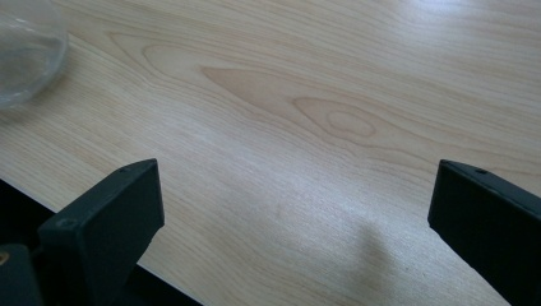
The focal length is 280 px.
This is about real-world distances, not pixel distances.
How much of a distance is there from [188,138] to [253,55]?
6.6 cm

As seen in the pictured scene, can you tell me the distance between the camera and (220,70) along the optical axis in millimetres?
161

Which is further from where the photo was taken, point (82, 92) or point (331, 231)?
point (82, 92)

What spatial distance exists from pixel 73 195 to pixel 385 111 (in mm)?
158

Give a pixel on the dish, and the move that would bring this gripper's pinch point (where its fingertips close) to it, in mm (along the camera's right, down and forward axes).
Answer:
(23, 51), offset (-159, -68, 56)

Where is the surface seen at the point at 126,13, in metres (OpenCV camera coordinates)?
(-0.097, -0.094, 0.186)

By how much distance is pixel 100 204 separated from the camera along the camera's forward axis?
60mm

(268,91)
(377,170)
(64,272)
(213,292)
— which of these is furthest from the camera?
(268,91)

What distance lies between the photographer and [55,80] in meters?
0.156

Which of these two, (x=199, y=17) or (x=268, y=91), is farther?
(x=199, y=17)

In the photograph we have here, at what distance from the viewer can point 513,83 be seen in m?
0.156

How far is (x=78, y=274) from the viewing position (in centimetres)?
5.5

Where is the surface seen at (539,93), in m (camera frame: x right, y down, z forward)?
(0.149, -0.033, 0.153)

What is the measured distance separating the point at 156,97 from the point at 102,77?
0.123 ft

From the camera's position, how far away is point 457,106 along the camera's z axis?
149 millimetres

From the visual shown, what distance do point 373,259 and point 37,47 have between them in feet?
0.731

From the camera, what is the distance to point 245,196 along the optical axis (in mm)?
125

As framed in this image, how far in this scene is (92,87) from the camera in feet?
0.510
